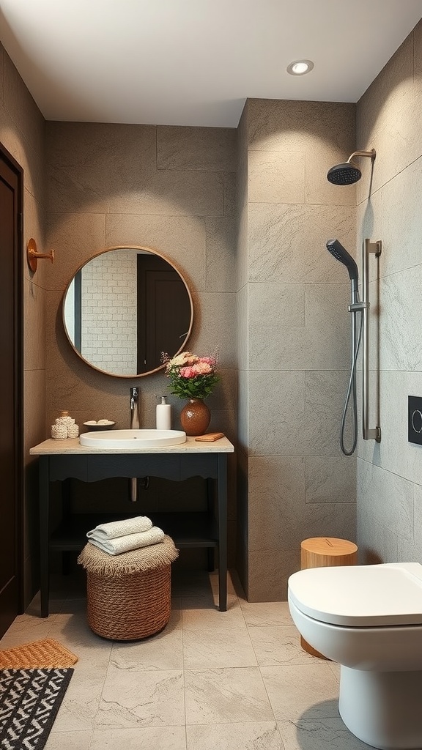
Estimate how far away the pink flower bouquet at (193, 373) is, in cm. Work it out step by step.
Edges: (166, 375), (218, 375)
Actual size ≈ 27.9 cm
Size in pixels = 218 − 166 = 52 px
Focal length ≈ 570 px
Depth = focal length × actual size ÷ size in pixels = 570 × 27.9 ÷ 52 = 305.8 cm
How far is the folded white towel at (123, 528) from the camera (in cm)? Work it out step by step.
Edges: (86, 536), (151, 520)
Actual size ≈ 30.0 cm
Size in pixels = √((151 − 86)² + (536 − 520)²) = 67 px
Depth = focal length × actual size ÷ size in pixels = 570 × 30.0 ÷ 67 = 255.2 cm
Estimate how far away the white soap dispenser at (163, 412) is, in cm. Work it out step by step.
Edges: (163, 396), (163, 430)
Actual size ≈ 18.8 cm
Size in pixels = 430 − 396 = 34 px
Depth = focal length × actual size ÷ size in pixels = 570 × 18.8 ÷ 34 = 315.2 cm
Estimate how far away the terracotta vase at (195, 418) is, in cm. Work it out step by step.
Edges: (195, 399), (195, 437)
Actual size ≈ 20.4 cm
Size in pixels = 437 − 399 = 38 px
Depth = focal length × actual size ÷ size in pixels = 570 × 20.4 ÷ 38 = 306.0 cm
